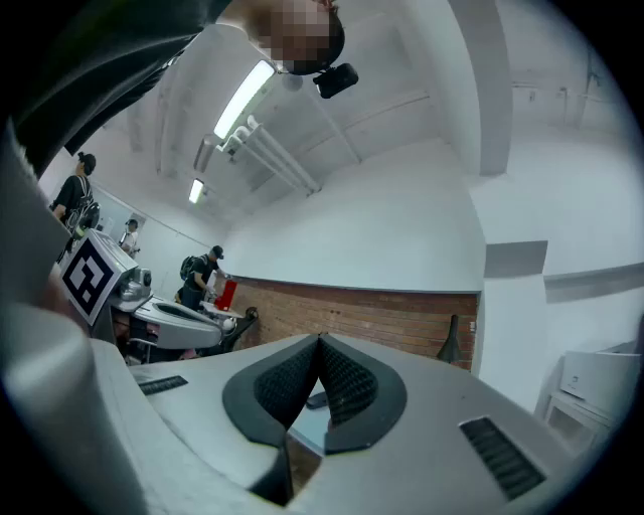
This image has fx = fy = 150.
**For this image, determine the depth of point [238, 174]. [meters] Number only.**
2.28

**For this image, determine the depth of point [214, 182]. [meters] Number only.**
2.53

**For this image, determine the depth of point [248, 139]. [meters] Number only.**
1.56

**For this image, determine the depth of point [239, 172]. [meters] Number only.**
2.24

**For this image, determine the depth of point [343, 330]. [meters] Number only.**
1.24

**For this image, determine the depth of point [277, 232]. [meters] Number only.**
2.58

